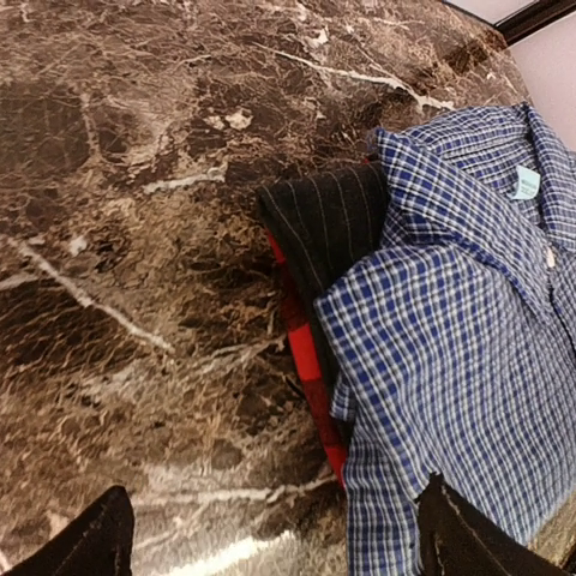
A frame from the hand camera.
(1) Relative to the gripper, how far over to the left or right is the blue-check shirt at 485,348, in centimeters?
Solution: 8.7 centimeters right
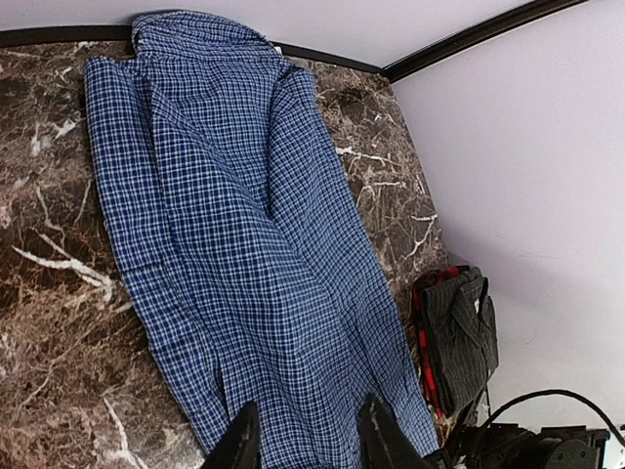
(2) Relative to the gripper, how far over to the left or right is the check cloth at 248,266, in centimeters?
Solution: 4.6 centimeters left
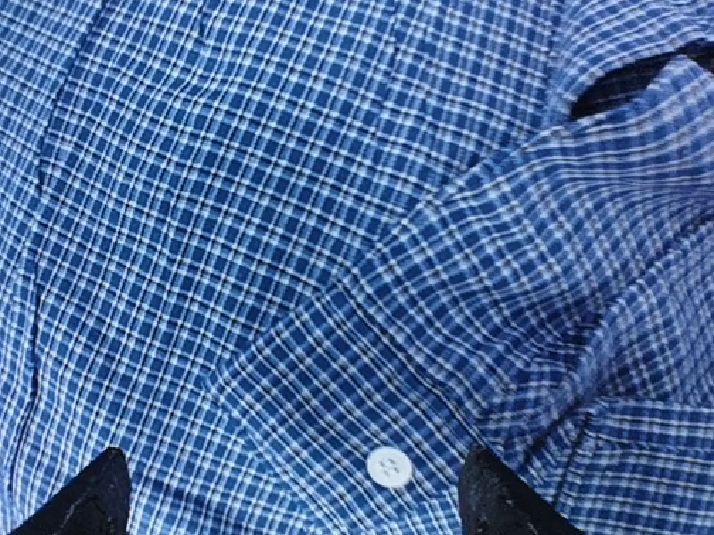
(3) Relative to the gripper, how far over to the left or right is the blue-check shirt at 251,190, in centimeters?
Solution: 1.3 centimeters left
